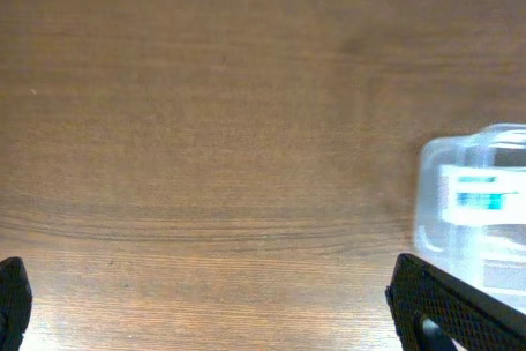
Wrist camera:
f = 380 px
Q: how much do we shift the wrist sideways to center the fingers on the container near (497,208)
I need it in cm. Leave out the unit. Count right as positive.
A: 24.3
Q: The container: how far in front of the fingers, along the direction the hand points (cm)? Leave out the unit.
A: 19.1
